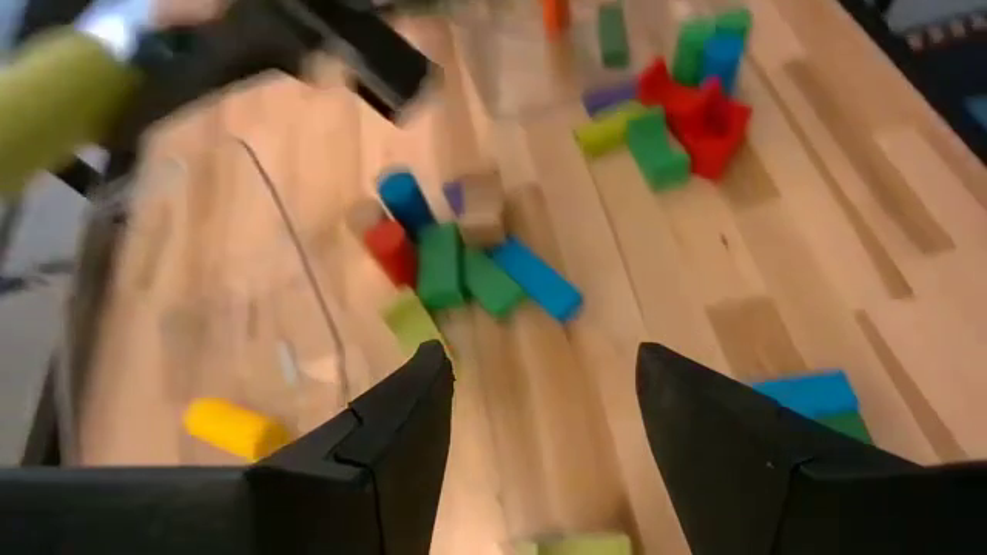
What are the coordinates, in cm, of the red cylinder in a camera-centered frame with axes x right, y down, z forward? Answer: [-7.9, -3.1, 35.4]
